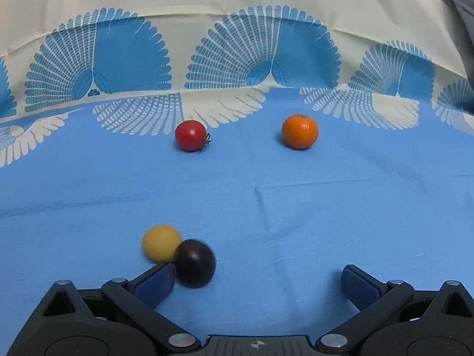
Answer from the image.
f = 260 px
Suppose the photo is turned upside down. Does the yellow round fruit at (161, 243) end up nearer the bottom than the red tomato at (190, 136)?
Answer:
No
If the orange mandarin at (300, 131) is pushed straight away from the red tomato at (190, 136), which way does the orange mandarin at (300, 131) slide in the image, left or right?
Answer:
Right
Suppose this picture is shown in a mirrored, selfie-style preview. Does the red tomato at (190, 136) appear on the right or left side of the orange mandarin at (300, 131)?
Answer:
Right
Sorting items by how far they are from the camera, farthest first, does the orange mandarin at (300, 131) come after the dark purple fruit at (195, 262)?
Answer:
No
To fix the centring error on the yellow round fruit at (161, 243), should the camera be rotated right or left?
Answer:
Left
